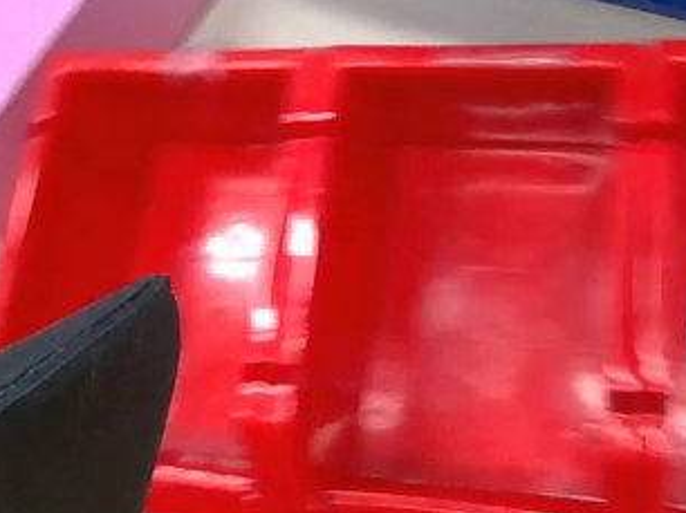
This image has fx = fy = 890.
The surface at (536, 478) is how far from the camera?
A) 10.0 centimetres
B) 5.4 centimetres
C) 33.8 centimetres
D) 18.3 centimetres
C
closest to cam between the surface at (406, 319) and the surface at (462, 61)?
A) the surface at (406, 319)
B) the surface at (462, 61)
B
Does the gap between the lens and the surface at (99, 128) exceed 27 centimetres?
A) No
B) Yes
B
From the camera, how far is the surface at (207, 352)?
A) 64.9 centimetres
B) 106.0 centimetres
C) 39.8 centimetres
C
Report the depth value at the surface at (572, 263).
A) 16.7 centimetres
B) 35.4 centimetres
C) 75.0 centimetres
B
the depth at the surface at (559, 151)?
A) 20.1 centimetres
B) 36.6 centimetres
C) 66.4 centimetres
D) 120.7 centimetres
B
